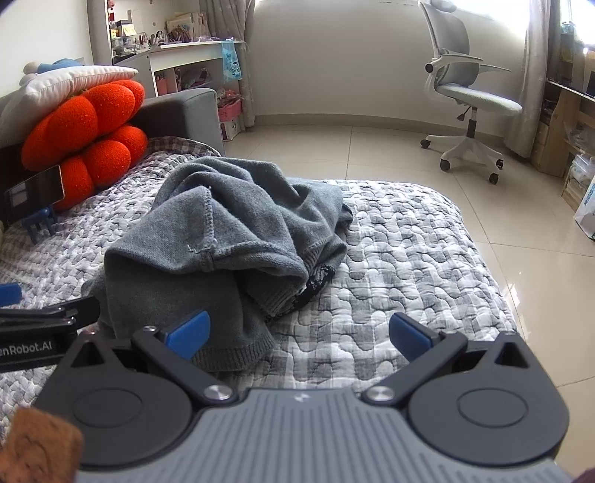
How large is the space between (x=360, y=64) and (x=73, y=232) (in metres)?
2.03

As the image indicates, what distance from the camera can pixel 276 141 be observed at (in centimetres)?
178.6

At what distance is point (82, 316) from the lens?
135 millimetres

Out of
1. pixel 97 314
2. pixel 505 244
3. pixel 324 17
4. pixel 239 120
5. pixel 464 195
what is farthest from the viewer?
pixel 239 120

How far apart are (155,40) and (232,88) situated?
73.3 cm

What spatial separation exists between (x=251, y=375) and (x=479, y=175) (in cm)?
164.4

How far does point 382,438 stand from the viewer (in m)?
0.04

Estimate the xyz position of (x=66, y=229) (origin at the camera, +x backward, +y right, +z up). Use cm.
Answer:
(-39.2, -44.7, 3.3)

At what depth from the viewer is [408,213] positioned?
340 mm

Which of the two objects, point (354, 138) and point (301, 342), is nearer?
point (301, 342)

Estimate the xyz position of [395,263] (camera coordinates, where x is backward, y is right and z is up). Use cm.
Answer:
(-27.6, 10.1, -1.8)

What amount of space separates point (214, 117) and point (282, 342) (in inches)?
29.33

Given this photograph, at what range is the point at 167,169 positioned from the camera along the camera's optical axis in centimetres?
57.8

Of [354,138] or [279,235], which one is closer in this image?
[279,235]

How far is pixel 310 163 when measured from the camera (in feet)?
4.82

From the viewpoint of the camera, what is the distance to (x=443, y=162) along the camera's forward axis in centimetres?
134.0

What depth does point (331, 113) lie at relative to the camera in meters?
1.96

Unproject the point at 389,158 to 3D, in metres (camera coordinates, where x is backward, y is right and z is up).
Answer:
(-1.481, 0.526, 0.510)

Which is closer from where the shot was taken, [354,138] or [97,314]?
[97,314]

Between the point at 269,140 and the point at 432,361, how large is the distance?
1900mm

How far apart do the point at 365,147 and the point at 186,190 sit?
1.58m

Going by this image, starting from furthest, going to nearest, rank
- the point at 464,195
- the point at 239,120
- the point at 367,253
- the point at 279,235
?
the point at 239,120
the point at 464,195
the point at 367,253
the point at 279,235

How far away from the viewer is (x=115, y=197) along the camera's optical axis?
0.46 m
